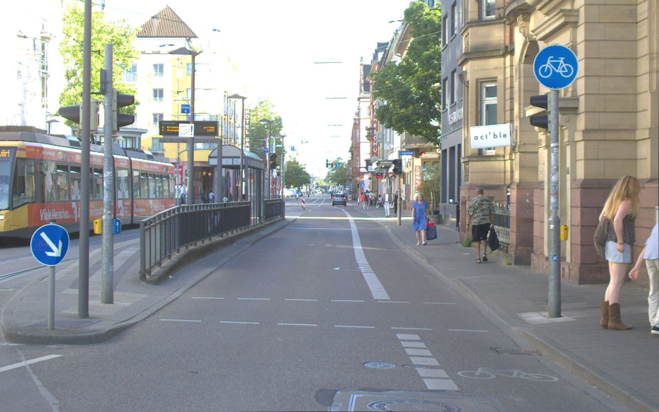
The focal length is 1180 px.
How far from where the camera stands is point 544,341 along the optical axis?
13118mm

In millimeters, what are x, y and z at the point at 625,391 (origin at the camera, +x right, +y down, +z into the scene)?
(2368, 1498, 9345)

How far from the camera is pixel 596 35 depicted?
19.9m

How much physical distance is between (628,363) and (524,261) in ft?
51.3

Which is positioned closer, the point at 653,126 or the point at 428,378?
the point at 428,378

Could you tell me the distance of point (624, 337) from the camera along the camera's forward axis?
13.0 m

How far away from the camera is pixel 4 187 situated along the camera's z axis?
110 feet

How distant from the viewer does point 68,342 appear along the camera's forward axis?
1111cm

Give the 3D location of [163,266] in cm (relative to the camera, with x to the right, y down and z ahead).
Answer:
(-284, 111, 2042)

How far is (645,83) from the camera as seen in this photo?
1987 cm

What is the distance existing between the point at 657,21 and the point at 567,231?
4.70 metres

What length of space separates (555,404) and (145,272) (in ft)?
39.6

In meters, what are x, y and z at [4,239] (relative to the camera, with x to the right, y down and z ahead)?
(-8.93, 1.02, 32.51)

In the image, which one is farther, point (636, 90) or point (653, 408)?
point (636, 90)

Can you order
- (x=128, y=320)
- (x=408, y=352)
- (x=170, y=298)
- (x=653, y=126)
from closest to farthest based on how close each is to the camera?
(x=408, y=352)
(x=128, y=320)
(x=170, y=298)
(x=653, y=126)

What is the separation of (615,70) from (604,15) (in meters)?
0.94

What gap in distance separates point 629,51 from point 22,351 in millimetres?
13042

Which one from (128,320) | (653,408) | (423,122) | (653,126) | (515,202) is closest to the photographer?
(653,408)

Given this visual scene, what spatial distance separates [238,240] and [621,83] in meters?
17.6

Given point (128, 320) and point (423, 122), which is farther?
point (423, 122)

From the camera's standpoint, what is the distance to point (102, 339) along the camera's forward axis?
11.3 m

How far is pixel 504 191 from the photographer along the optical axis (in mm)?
33492

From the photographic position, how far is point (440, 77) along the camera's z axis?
204 ft
